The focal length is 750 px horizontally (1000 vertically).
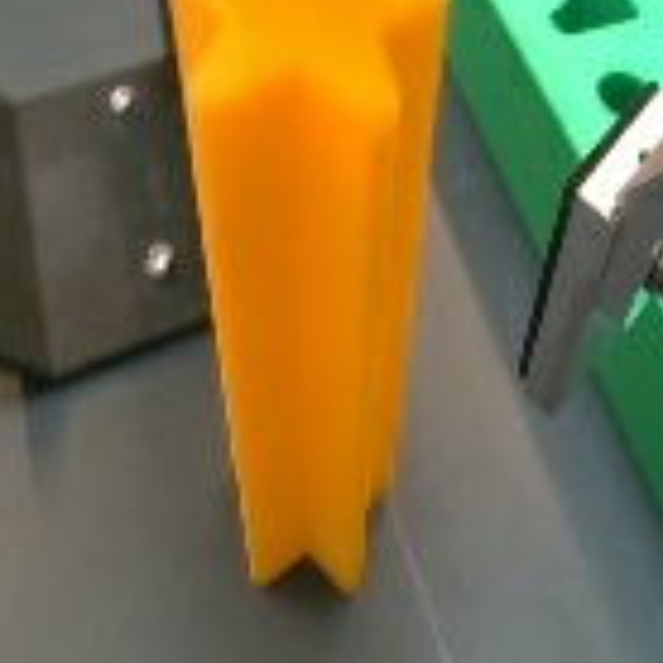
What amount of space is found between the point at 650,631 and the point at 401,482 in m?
0.09

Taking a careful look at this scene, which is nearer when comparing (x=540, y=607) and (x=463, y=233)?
(x=540, y=607)

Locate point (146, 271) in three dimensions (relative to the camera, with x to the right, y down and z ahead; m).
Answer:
(-0.072, -0.018, 0.293)

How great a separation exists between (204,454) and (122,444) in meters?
0.03

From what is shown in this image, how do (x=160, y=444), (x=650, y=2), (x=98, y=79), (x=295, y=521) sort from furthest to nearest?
1. (x=98, y=79)
2. (x=650, y=2)
3. (x=160, y=444)
4. (x=295, y=521)

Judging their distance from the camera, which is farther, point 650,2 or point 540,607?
point 650,2

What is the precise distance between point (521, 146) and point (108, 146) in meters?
0.17

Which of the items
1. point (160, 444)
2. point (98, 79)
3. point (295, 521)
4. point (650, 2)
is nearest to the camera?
point (295, 521)

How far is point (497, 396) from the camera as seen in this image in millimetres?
276

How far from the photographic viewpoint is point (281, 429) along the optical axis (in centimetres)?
19.4

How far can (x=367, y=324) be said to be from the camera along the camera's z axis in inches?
6.18

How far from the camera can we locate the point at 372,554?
247 mm

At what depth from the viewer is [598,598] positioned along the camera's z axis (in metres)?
0.24

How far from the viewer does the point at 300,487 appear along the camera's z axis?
21.5 centimetres

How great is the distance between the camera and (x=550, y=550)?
0.817 feet

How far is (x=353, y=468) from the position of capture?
0.631 ft

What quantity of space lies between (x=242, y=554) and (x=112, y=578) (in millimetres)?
42

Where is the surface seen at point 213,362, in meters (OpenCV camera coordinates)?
(-0.044, 0.009, 0.282)

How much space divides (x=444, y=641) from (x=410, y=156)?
4.88 inches

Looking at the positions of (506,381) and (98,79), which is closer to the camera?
(506,381)

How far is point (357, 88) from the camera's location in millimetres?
124

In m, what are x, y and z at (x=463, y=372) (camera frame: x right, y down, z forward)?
(0.050, 0.011, 0.281)

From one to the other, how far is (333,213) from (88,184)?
0.20m
